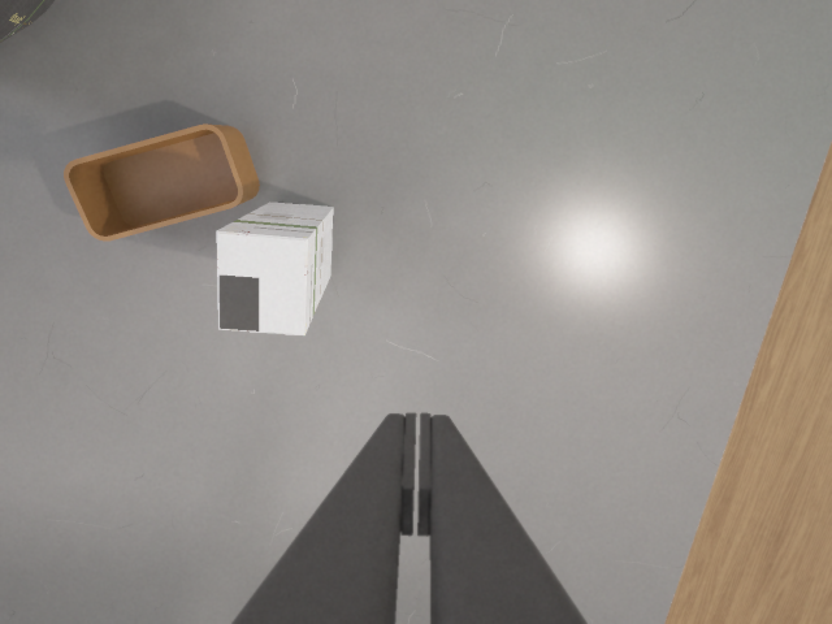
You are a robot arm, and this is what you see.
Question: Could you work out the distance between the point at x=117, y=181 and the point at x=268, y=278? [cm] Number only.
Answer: 14

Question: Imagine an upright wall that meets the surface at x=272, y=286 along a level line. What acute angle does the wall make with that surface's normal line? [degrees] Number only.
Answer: 0

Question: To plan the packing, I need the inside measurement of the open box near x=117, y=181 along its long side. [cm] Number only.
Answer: 8

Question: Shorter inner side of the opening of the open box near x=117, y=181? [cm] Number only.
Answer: 4

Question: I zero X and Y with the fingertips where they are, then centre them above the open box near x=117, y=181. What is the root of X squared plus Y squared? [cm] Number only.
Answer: 13

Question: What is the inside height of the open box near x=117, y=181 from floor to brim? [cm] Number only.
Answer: 3

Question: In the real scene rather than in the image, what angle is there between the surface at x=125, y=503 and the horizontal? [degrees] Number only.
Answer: 0

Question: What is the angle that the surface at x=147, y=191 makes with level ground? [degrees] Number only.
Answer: 0

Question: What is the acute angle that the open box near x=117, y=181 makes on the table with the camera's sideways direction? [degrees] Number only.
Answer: 14

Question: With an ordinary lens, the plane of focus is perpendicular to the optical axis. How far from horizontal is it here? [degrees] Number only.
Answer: 18

